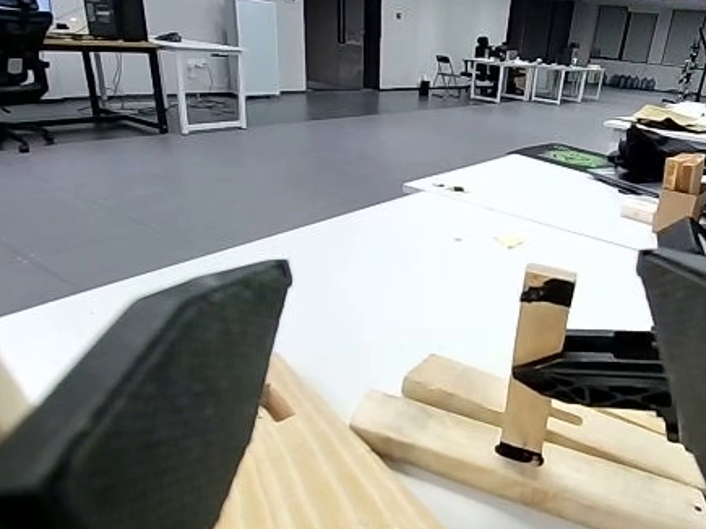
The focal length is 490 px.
Question: Which one is closer up, the spot at pixel [609, 291] or the spot at pixel [429, 451]?
Answer: the spot at pixel [429, 451]

Question: What distance separates the spot at pixel [273, 307] from the camera? No need to be exact.
Answer: 95 millimetres

Question: Say the depth of the spot at pixel [487, 236]. No need to be exact.
Answer: 657 millimetres

Question: how much farther is the spot at pixel [262, 249] compared to the spot at pixel [525, 434]
No need to be exact.
Answer: 310 millimetres

Question: Along the viewing direction, how far away is the spot at pixel [701, 302]? No need to be exact.
Answer: 67 millimetres

Question: For the log: distance between the spot at pixel [262, 249] and the spot at pixel [609, 291]? No need to be exact.
Answer: 396 millimetres

Question: Distance, the spot at pixel [701, 302] to the spot at pixel [273, 307]? No need to be exact.
Answer: 72 millimetres

Question: Calculate the distance from the spot at pixel [487, 236] to the spot at pixel [429, 451]. No need to be exact.
Answer: 426 millimetres

